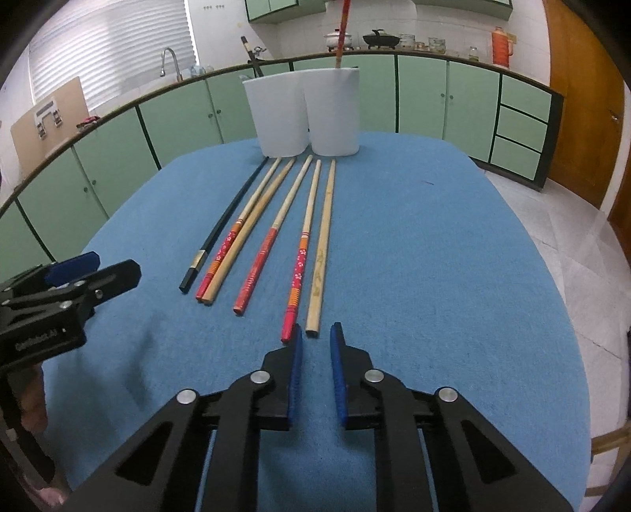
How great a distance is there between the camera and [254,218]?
20.8cm

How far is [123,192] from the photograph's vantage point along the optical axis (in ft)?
3.288

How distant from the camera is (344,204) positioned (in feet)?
0.699

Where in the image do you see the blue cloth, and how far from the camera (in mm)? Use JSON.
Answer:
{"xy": [434, 256], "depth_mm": 158}

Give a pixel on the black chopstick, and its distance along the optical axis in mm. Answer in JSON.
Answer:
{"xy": [216, 231], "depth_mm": 206}

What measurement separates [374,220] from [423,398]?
0.493ft

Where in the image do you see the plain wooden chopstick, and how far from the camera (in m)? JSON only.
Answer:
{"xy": [322, 244], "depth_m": 0.171}

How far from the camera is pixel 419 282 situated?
144 mm

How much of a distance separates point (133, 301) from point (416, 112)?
184.1 centimetres

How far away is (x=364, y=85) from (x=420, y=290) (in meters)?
1.882

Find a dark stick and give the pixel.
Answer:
(250, 54)

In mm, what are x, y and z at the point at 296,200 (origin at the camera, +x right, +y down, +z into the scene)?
(-19, -65, 227)

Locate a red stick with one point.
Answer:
(343,28)

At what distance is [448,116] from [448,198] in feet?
5.201

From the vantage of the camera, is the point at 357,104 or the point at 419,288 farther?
the point at 357,104

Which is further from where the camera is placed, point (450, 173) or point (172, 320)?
point (450, 173)

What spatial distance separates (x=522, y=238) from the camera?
0.160 m

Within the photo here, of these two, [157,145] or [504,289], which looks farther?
[157,145]

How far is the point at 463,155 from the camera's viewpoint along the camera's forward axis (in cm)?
28.9

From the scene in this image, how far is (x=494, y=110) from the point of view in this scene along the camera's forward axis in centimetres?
96.8

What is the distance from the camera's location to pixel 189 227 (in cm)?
22.3

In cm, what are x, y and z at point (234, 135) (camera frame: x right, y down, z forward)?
(-57.3, -93.8, 146.1)
